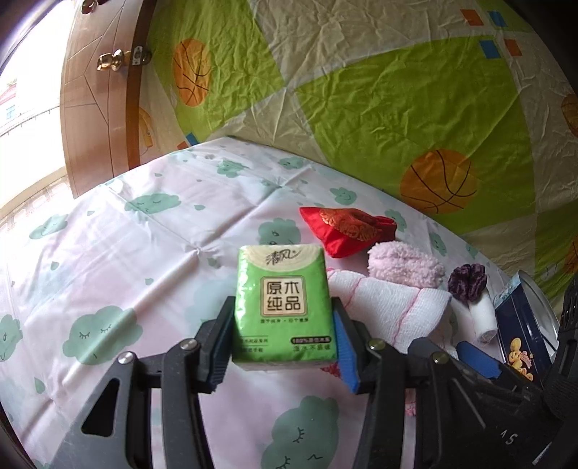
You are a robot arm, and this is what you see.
how far behind the desk seen at (145, 253), depth-wise, is the point at (456, 151)? Give it in centimeters. Leave out the unit.
8.9
Quick one: depth of the purple scrunchie seen at (468, 281)? Give it in centimeters. Leave out the unit.
20.3
How far apart are the red pouch seen at (347, 231) and the purple scrunchie seen at (468, 281) in real space, point to point? Give it in centimeters. Leave out the unit.
18.1
Tell me how far into the scene the folded white gauze cloth seen at (390, 307) sits, measured from the camera. Give it in centimeters. Leave out the unit.
12.8
depth from camera for the green tissue pack seen at (284, 305)
Give it in centimeters. Leave out the unit.
10.0
Checking: how far is the point at (314, 198) from my camera right now? Give it in centimeters. Leave out the unit.
30.9
Where along the depth axis is the red pouch seen at (347, 231), counting from the camera? Give it in centimeters. Leave out the unit.
21.1
